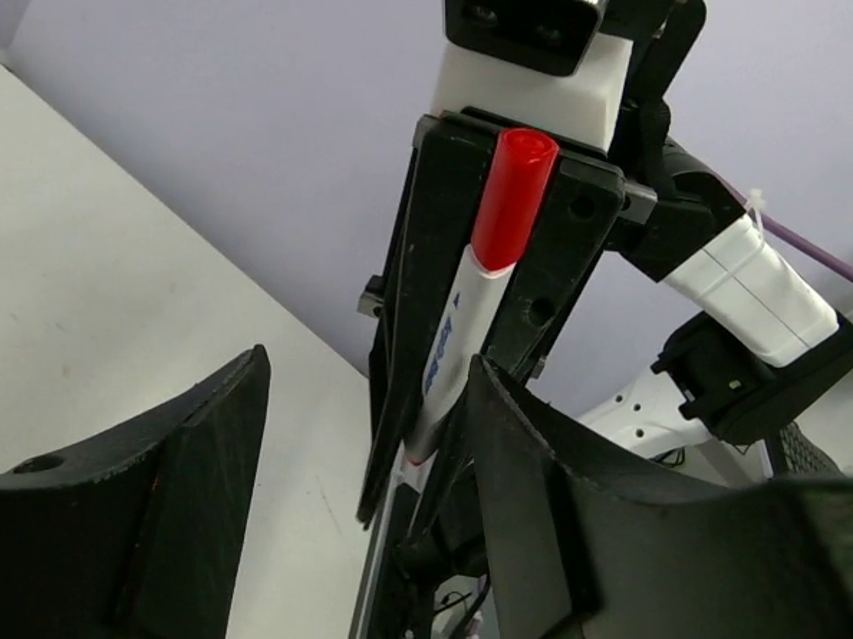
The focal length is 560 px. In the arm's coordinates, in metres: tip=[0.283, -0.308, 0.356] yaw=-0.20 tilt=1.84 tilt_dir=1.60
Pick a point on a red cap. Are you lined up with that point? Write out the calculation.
Red cap: at (526, 157)
Spot straight below the gripper: (369, 364)
Error right in the picture ~ -0.012 m (measured in the arm's xy plane; from this camera angle, the point appears right of the landing spot)
Error up in the picture ~ -0.010 m (measured in the arm's xy plane; from this camera angle, the point appears above the landing spot)
Picture right, in the arm's axes = (cos(yaw), sin(yaw)) = (cos(-0.20), sin(-0.20)) = (0.980, -0.199)
Picture up, in the arm's axes = (-sin(yaw), cos(yaw)) = (0.199, 0.980)
Move = error right * picture right + error up * picture up = -0.012 * (0.980, -0.199) + (-0.010) * (0.199, 0.980) = (-0.014, -0.007) m
Goal = tip + move = (0.283, -0.308) + (-0.014, -0.007) = (0.269, -0.315) m
Distance to move = sqrt((-0.014)**2 + (-0.007)**2) = 0.016 m
Lined up (within 0.02 m)? 0.016 < 0.02, so yes
